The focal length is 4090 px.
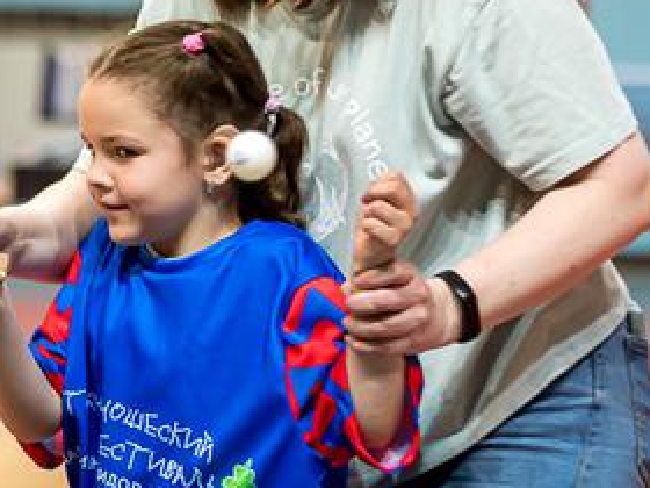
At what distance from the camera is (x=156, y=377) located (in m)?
4.09

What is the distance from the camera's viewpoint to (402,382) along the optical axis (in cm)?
383

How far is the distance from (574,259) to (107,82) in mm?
567

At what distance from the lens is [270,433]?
4.03 meters

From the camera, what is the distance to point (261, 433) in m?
4.04

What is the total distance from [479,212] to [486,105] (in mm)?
205

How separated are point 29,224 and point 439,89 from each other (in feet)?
1.52

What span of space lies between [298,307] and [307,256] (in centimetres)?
11

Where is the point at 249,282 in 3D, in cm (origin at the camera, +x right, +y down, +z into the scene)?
(-8, 4, 407)

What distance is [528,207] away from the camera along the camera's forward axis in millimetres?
4163

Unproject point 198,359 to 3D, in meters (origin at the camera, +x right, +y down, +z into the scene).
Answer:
(-0.13, 0.11, 4.07)

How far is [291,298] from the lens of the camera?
4045mm

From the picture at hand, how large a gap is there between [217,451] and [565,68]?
20.3 inches

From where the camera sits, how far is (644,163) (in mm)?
4008

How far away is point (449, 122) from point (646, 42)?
13.7 meters

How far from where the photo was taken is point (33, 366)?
4198 millimetres

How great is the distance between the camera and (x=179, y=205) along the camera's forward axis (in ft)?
13.6

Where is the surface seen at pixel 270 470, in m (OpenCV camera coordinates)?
(-0.05, 0.22, 4.05)
